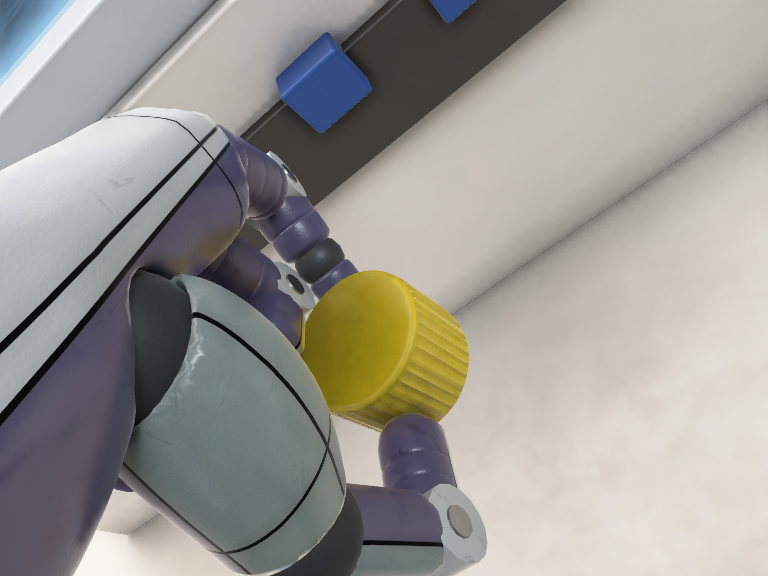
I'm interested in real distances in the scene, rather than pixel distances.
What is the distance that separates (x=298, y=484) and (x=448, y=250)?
1.152 ft

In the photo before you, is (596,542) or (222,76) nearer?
(222,76)

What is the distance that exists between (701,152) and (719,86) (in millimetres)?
47

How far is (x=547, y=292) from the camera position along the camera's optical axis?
1.469 feet

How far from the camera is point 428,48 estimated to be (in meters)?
0.309

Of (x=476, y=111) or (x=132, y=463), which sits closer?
(x=132, y=463)

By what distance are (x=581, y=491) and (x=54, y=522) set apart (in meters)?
0.363

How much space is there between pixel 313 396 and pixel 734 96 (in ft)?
1.333

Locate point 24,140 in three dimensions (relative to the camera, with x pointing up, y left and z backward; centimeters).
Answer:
(7.2, 17.5, -30.8)

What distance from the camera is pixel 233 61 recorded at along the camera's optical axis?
0.296 metres

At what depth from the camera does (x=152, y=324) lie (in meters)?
0.079

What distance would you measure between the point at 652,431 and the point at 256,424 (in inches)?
13.30

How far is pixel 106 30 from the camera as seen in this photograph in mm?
281

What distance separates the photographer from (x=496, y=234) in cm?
43.5

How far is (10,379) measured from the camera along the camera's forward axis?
0.192 ft

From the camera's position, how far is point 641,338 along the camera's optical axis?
39.4cm

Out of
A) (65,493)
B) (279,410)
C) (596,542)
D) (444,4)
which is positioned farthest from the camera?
(596,542)

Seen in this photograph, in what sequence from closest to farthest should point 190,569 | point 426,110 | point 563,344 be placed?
point 426,110 < point 563,344 < point 190,569

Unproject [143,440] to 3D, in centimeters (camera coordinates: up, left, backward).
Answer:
(-1.9, 3.0, -7.9)

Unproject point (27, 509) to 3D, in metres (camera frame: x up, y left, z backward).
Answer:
(-0.020, 0.033, -0.058)

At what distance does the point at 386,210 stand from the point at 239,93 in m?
0.119

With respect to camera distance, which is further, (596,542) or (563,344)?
(563,344)

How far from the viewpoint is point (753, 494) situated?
1.067 ft
